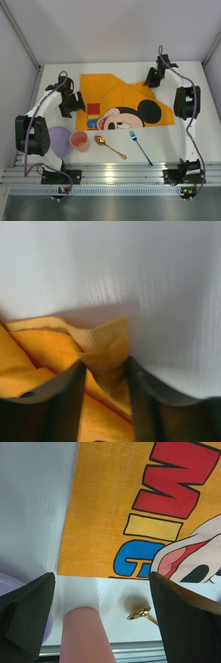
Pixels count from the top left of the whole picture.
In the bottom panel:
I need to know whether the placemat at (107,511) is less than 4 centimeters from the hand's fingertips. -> no
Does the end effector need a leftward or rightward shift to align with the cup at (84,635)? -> left
